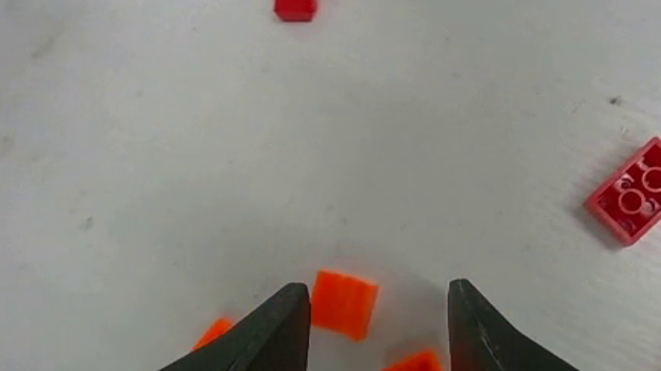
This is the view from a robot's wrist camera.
**Question:** If someone looks at this photo as it is, which side, left or right, should they search for the tiny red lego at x=655, y=178?
**Answer:** right

**Question:** With 12 o'clock as straight ahead, which is closer to the direction of the tiny red lego at x=655, y=178 for a viewer at the camera looking where it looks: 3 o'clock or 9 o'clock?
**Answer:** 3 o'clock

